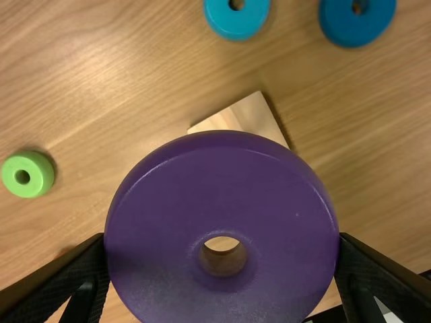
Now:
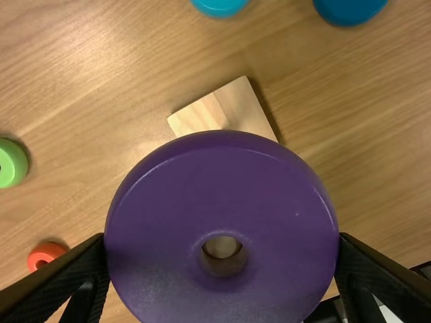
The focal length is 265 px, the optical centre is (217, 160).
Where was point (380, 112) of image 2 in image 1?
[384, 124]
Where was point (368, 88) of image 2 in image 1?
[372, 103]
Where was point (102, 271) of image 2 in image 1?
on the gripper
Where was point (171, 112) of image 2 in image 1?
[190, 125]
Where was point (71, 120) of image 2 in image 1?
[96, 134]
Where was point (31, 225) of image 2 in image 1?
[54, 234]
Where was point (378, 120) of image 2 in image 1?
[382, 131]
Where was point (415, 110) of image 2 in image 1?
[416, 123]
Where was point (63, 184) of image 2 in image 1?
[86, 194]
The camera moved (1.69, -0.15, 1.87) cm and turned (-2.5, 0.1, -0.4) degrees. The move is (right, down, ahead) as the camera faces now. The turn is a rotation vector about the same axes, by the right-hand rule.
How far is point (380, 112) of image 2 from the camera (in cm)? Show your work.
Same point in image 1: (384, 124)
Lens distortion: small
Without the rotation = (384, 124) rotated by (2.5, -0.1, 0.4) degrees = (385, 113)
Shift in x = 385 - 380 = 5 px, too small to triangulate
Depth by eye ≈ 25.9 cm
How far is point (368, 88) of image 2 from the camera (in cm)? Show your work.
Same point in image 1: (372, 103)
Lens distortion: small
Without the rotation = (372, 103) rotated by (2.5, -0.1, 0.4) degrees = (373, 92)
Shift in x = 373 - 368 = 5 px, too small to triangulate
Depth by eye ≈ 25.2 cm
